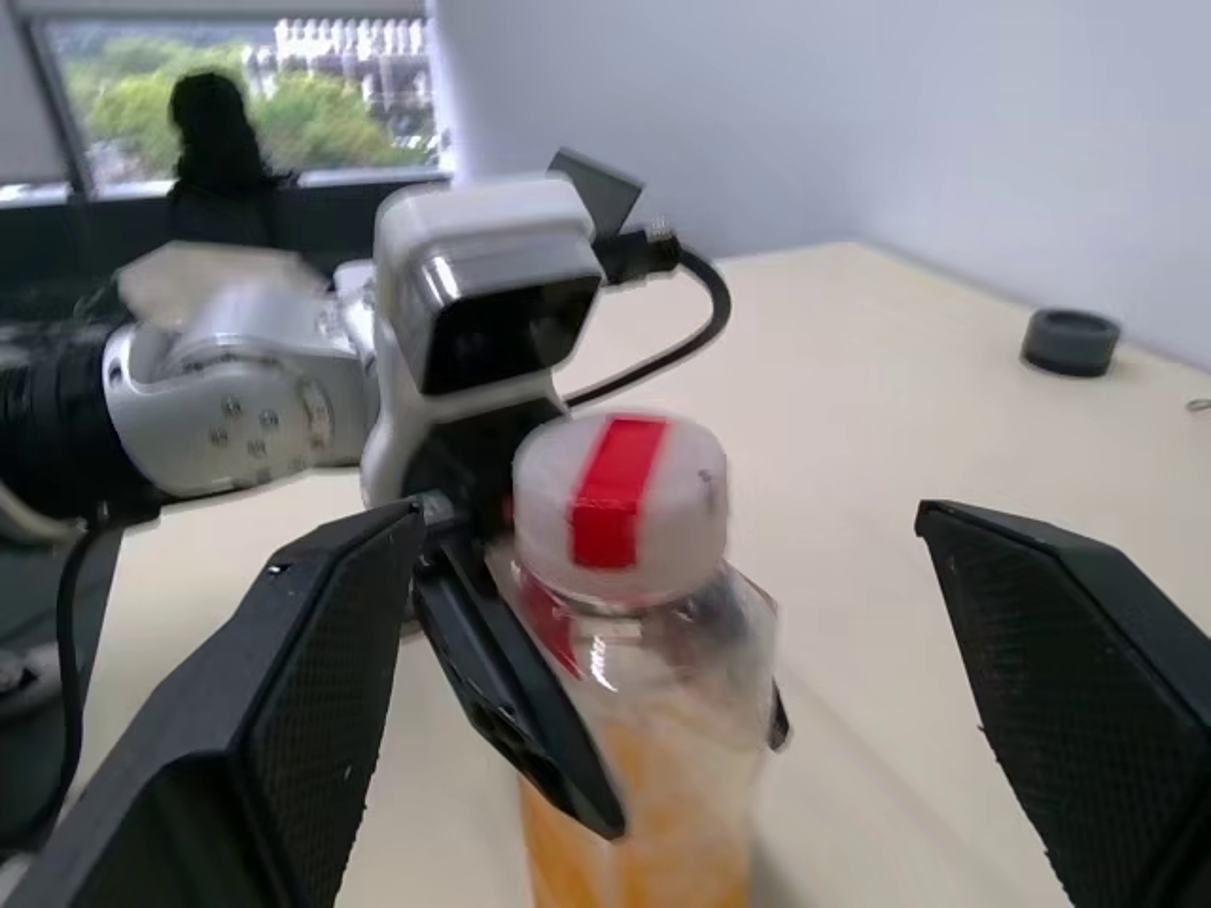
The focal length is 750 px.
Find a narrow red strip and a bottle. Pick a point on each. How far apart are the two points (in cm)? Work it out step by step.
Narrow red strip: pixel (602, 515), depth ≈ 12.7 cm
Bottle: pixel (649, 625), depth ≈ 13.4 cm
Gap across the image ≈ 2.2 cm
Depth gap = 13.4 - 12.7 = 0.7 cm
Straight-line distance = sqrt(gap across the image^2 + depth gap^2) = sqrt(2.2^2 + 0.7^2) = 2.3 cm
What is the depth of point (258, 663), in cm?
6.3
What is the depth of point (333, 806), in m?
0.070
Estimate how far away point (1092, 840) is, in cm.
6.9
